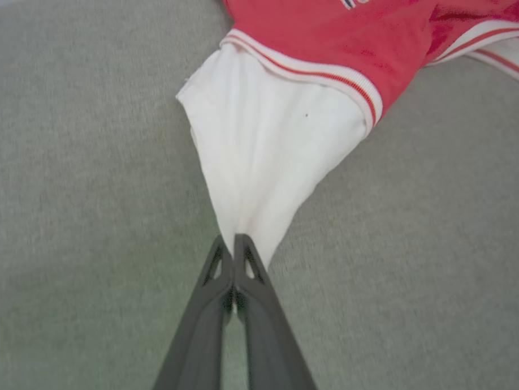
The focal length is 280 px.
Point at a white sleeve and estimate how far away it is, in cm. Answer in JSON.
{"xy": [277, 126], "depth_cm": 14.7}
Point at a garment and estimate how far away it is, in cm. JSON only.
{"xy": [315, 54], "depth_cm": 15.9}
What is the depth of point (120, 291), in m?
0.151
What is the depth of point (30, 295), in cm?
15.1
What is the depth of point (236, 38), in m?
0.169
